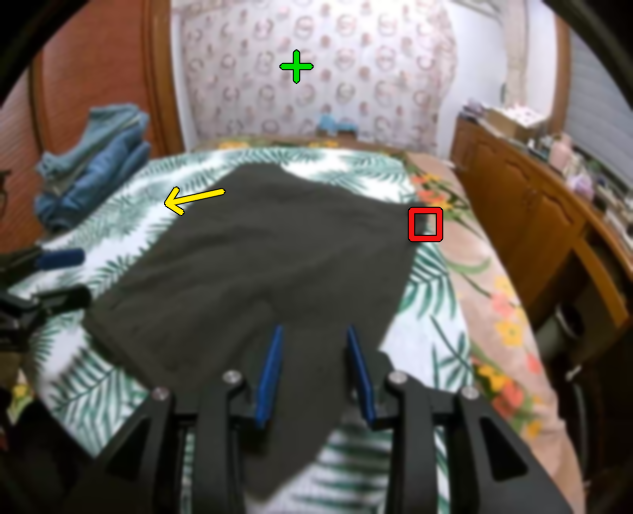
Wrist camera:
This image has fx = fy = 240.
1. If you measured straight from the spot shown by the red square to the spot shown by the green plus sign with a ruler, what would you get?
198.7 centimetres
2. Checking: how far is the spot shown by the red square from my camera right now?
Depth: 24.5 centimetres.
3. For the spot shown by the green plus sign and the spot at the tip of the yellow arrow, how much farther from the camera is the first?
Roughly 115.9 centimetres farther from the camera.
